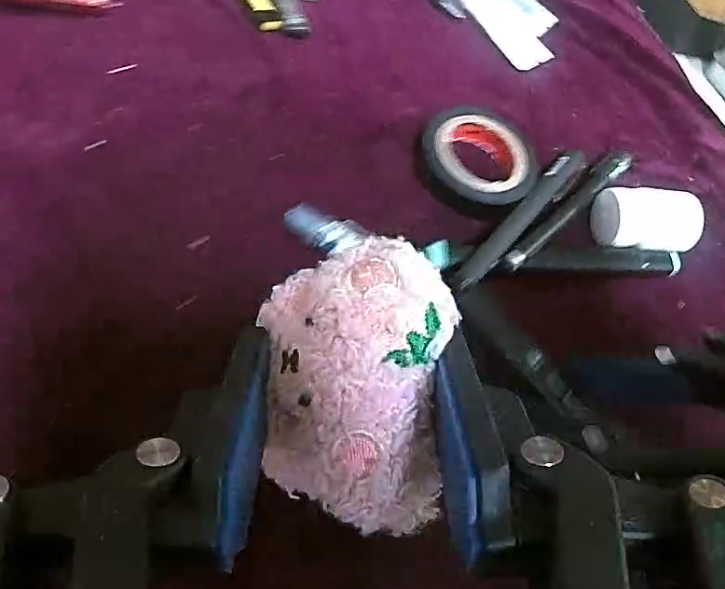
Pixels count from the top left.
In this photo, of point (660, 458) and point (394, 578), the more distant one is point (394, 578).
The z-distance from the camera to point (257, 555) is 188 millimetres.
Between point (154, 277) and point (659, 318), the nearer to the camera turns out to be point (154, 277).
